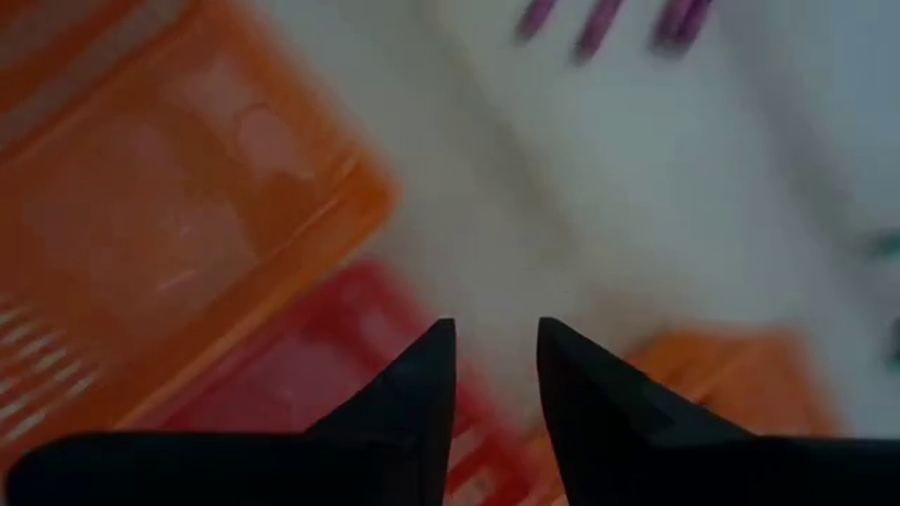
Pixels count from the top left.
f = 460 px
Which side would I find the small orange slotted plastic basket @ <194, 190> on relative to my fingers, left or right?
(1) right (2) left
2

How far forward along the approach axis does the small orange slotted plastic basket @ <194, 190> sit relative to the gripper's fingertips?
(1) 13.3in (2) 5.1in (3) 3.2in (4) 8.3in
3

